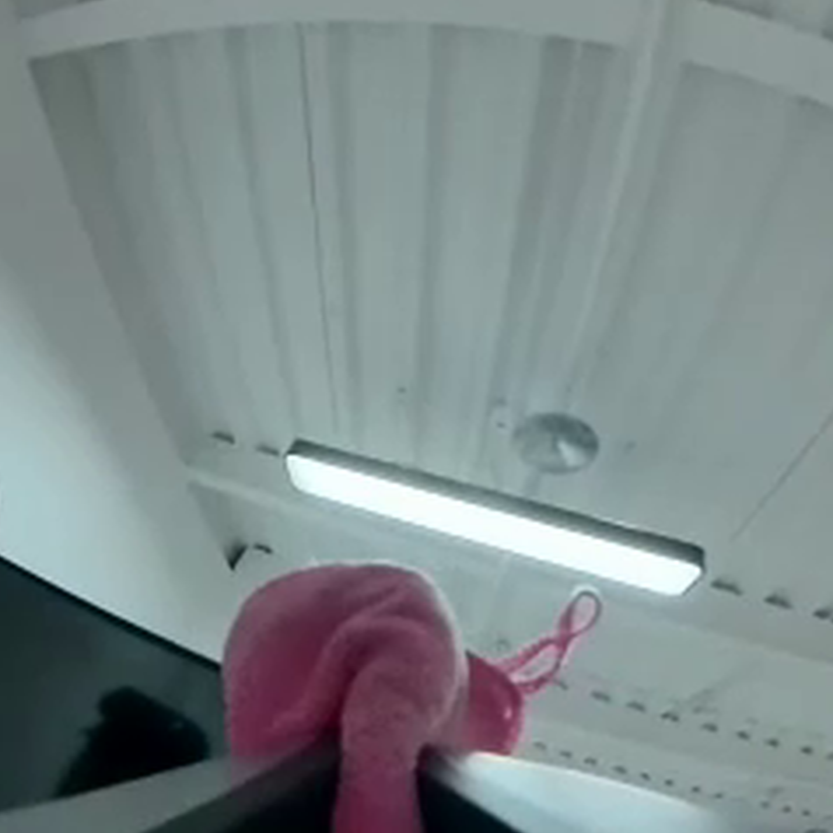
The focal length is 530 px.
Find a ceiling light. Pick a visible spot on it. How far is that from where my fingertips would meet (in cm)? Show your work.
Where the fingertips would meet: pixel (343, 730), depth ≈ 10.7 cm
Ceiling light: pixel (477, 523), depth ≈ 137.9 cm
Forward = object depth − fingertip depth = 137.9 − 10.7 = 127.2 cm
Right of the fingertips ≈ 27.5 cm
Down from the fingertips ≈ 5.7 cm
Straight-line distance = √(forward² + right² + down²) = √(127.2² + 27.5² + 5.7²) = 130.3 cm
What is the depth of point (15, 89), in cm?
99.8
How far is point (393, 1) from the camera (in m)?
0.805
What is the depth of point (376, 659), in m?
0.111
